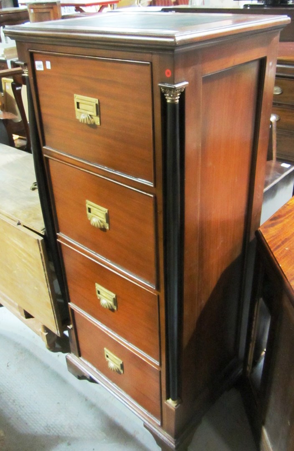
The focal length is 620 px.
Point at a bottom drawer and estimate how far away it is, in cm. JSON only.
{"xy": [120, 367], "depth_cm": 201.8}
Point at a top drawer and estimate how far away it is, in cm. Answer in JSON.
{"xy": [109, 108], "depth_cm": 153.8}
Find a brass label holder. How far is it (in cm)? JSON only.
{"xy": [87, 109], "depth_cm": 159.0}
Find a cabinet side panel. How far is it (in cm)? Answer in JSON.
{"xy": [224, 211], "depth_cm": 175.1}
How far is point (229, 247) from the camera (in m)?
1.859
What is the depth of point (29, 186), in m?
2.338
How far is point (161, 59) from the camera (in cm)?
137.1
